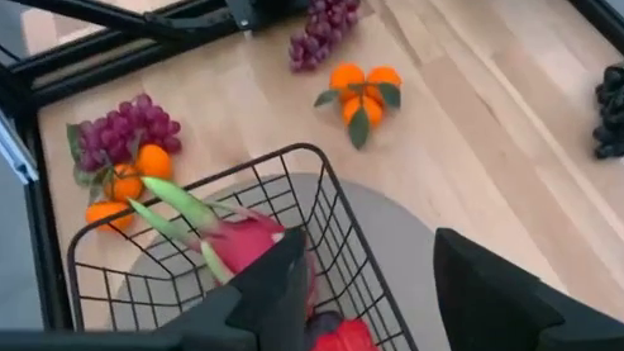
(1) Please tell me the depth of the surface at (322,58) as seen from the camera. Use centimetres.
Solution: about 53.8 cm
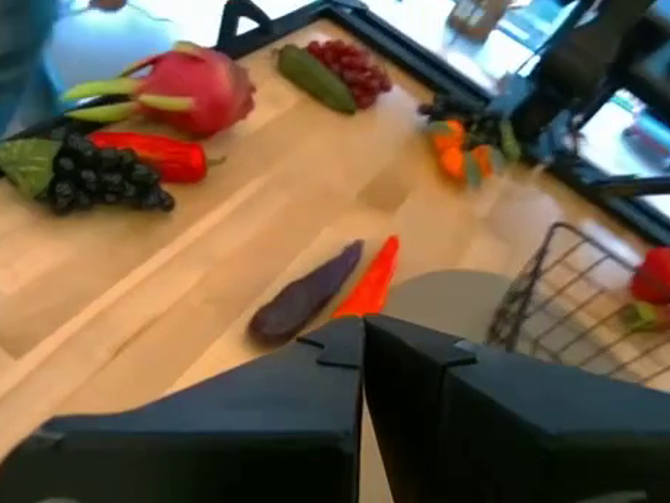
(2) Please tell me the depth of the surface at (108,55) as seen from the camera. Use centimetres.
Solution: about 167.6 cm
